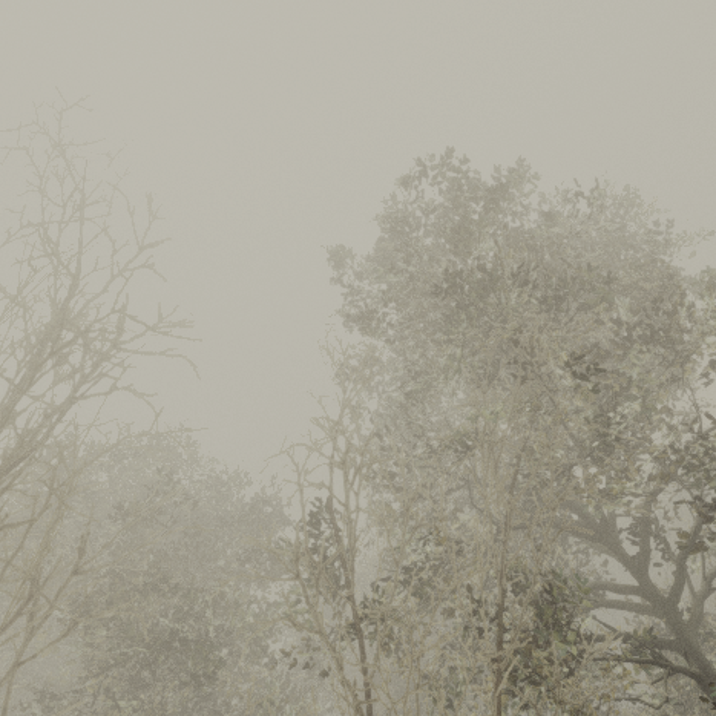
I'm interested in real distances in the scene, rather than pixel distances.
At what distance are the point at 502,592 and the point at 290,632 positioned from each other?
21697 mm

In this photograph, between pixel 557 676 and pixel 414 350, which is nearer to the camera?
pixel 557 676

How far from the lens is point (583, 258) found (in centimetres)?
1095

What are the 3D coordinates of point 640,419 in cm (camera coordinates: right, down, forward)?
(517, 111, 850)

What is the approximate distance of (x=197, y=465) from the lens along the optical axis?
17.1m

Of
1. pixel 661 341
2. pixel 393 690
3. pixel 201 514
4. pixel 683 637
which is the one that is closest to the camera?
pixel 661 341

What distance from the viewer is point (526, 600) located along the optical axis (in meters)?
6.17

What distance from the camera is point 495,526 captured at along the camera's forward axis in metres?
9.87

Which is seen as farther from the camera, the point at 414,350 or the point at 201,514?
the point at 201,514

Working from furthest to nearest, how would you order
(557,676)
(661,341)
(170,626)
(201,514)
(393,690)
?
(393,690) > (201,514) > (170,626) > (661,341) > (557,676)

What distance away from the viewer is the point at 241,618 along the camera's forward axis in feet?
36.6

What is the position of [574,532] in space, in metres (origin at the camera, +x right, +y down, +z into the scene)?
(4.62, 3.69, 10.04)

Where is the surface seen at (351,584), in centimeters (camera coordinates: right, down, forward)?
(-5, 313, 685)

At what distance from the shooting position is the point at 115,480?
15428 millimetres

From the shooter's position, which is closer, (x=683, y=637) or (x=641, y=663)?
(x=641, y=663)

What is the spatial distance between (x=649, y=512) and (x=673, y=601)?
1.77m

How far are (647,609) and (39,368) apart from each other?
11588 mm

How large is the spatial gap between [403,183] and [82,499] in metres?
12.1

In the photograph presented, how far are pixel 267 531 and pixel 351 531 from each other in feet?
28.3

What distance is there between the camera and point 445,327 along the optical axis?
9487 mm

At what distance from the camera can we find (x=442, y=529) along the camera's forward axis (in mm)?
7393

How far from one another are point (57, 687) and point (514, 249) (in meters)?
18.0
